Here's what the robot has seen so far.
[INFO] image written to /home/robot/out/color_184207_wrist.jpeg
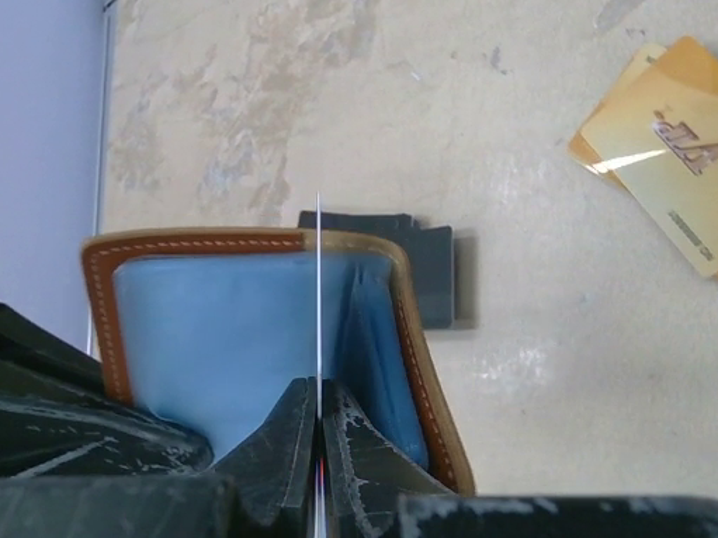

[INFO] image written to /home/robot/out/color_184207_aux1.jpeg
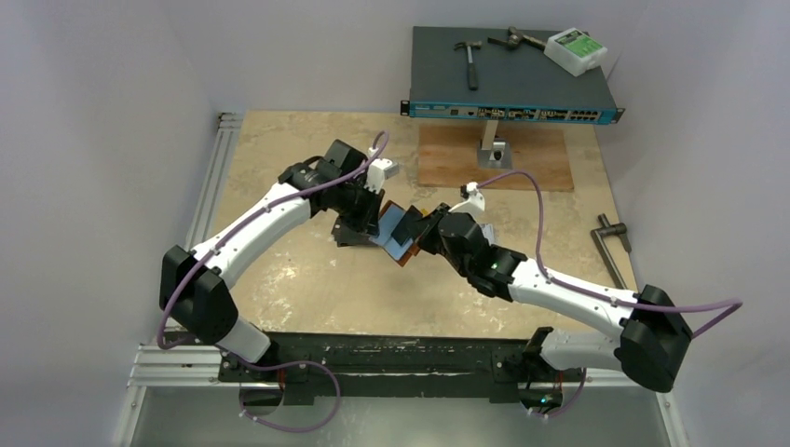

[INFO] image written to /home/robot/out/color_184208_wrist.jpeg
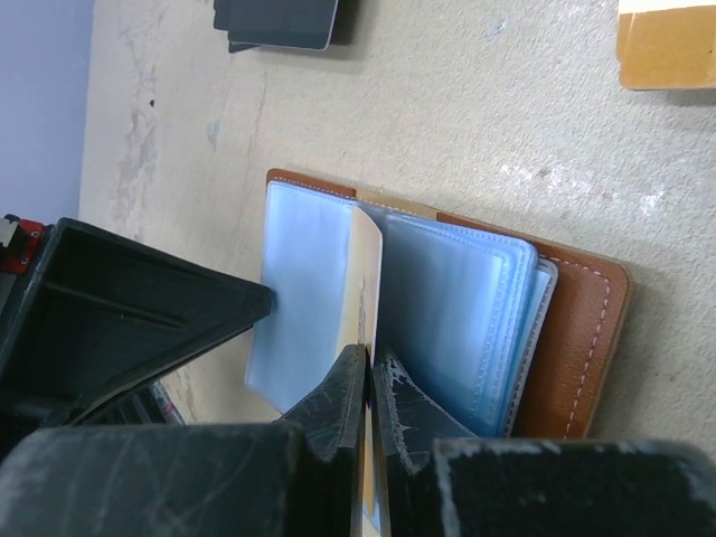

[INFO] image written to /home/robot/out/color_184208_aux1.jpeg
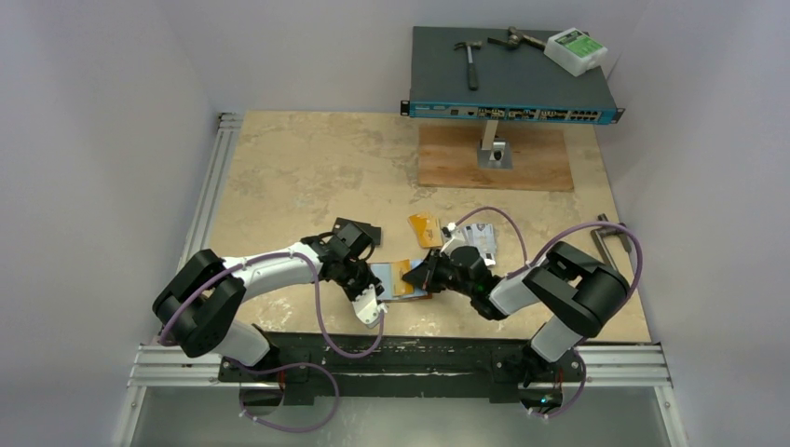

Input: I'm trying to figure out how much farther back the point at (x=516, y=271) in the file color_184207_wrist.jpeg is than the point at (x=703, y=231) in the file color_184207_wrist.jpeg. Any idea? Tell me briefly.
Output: 6.7 cm.
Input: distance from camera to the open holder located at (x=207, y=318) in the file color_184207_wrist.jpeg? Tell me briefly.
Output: Close to 16.4 cm.
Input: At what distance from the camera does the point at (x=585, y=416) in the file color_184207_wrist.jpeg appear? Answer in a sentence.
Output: The point at (x=585, y=416) in the file color_184207_wrist.jpeg sits about 27.4 cm away.
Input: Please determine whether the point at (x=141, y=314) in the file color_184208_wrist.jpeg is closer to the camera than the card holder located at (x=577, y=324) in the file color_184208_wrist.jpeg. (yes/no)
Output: No.
